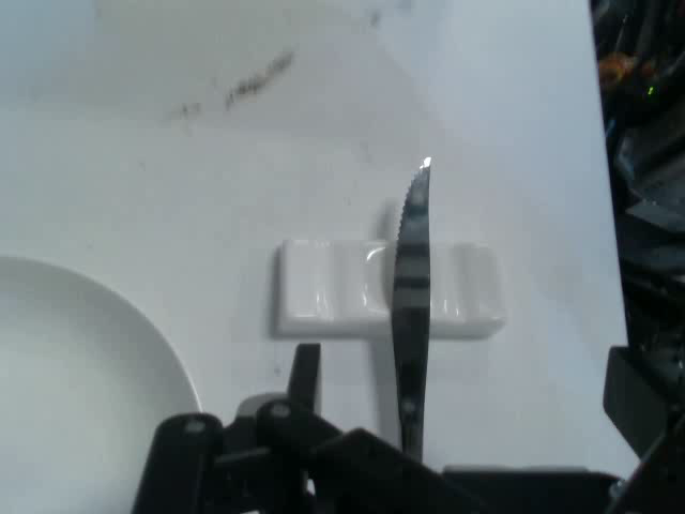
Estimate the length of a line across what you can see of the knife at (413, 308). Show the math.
Physical size ≈ 1.8 cm
Edges: (392, 308), (429, 308)
Apparent size = 429 - 392 = 37 px
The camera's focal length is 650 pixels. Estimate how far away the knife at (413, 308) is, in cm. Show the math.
Depth = focal length · physical size / apparent size = 650 · 1.8 / 37 = 31.6 cm
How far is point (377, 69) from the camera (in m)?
0.358
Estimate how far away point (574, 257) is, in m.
0.348
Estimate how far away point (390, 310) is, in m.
0.303
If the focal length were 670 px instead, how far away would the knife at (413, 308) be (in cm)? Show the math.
Depth = focal length · physical size / apparent size = 670 · 1.8 / 37 = 32.6 cm
